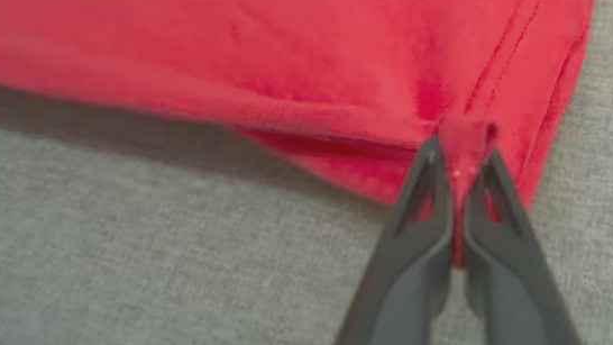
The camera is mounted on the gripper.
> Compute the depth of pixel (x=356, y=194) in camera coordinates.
0.14m
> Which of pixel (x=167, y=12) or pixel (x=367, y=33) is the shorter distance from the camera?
pixel (x=367, y=33)
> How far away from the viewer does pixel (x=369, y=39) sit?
0.15m
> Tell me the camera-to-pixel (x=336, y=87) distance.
0.15m
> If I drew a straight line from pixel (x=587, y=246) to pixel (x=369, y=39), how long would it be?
0.08m
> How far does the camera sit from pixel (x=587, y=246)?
0.12m
